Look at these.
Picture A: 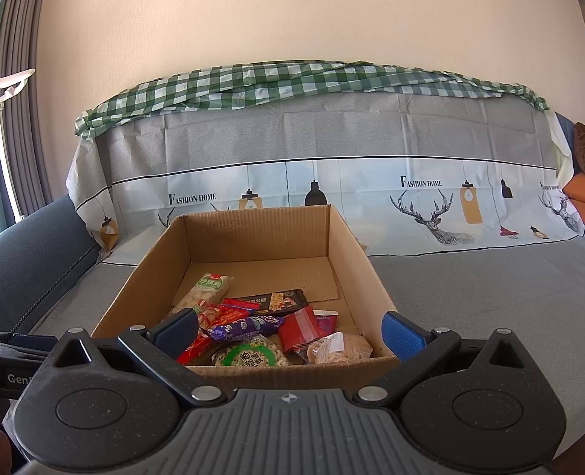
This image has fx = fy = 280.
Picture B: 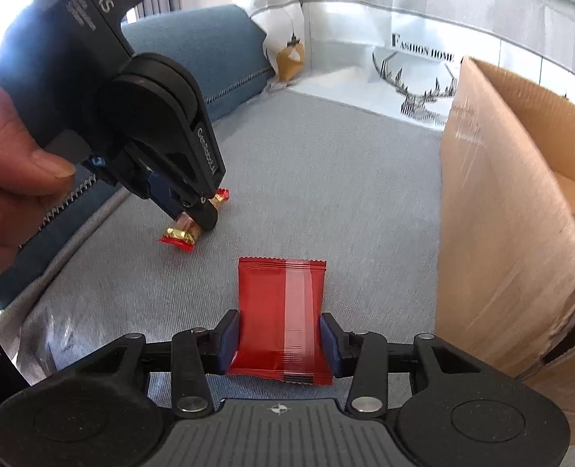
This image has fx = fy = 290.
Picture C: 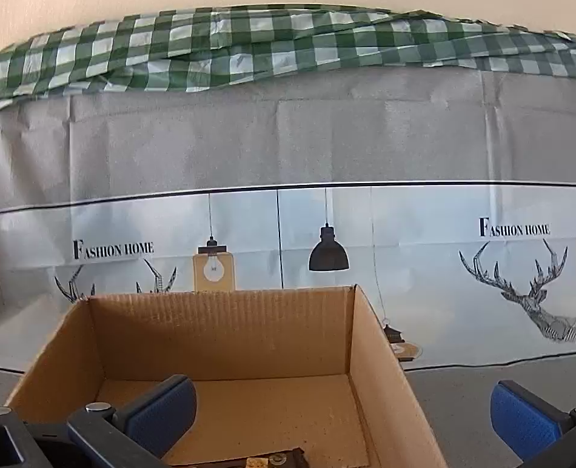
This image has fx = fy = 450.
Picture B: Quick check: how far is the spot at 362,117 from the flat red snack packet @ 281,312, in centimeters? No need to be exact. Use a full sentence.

As the crow flies, the spot at 362,117 to the flat red snack packet @ 281,312 is 34 cm.

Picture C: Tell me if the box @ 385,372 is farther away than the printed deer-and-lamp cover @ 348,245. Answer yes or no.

No.

